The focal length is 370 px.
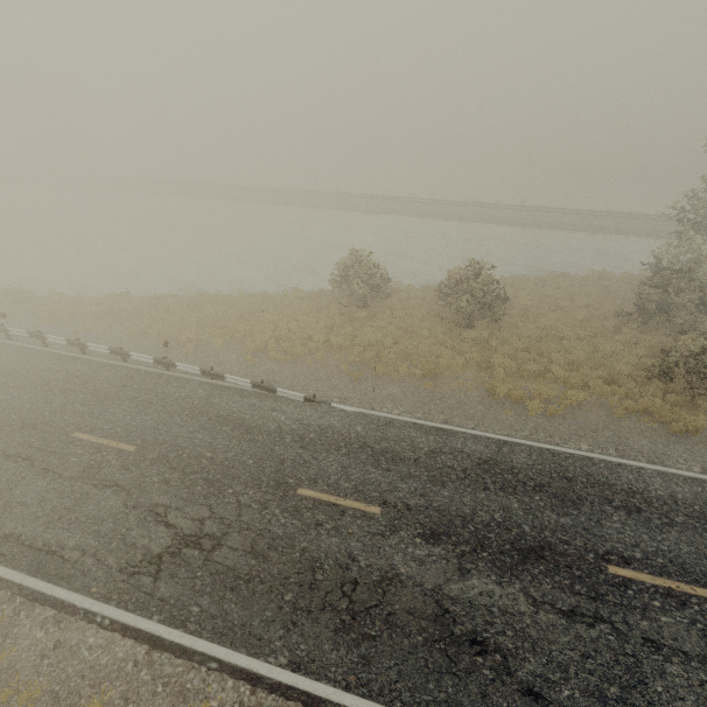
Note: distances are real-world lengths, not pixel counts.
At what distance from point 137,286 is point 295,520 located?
19.3 metres

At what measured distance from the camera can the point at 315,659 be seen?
7.02 meters

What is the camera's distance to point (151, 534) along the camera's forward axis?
889cm

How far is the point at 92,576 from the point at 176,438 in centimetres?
399

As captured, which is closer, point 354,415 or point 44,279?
point 354,415

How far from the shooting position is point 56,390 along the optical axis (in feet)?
43.3

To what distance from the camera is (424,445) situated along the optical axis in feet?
37.4

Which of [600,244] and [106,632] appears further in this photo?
[600,244]

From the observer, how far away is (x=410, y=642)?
724 centimetres

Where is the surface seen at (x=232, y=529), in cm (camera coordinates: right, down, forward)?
(-292, 424, 902)

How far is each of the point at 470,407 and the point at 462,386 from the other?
117 centimetres

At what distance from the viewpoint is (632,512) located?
9.58 meters

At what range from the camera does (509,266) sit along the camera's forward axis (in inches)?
1005

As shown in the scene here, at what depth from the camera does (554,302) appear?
1943 centimetres

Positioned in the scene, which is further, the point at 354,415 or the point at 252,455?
the point at 354,415

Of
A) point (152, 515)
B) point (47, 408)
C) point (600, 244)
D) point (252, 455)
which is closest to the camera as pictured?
point (152, 515)

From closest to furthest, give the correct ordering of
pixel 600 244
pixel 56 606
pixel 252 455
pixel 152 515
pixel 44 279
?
1. pixel 56 606
2. pixel 152 515
3. pixel 252 455
4. pixel 44 279
5. pixel 600 244

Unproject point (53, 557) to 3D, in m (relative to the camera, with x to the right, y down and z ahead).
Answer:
(-6.85, 4.64, 8.47)

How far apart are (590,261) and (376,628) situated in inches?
1094
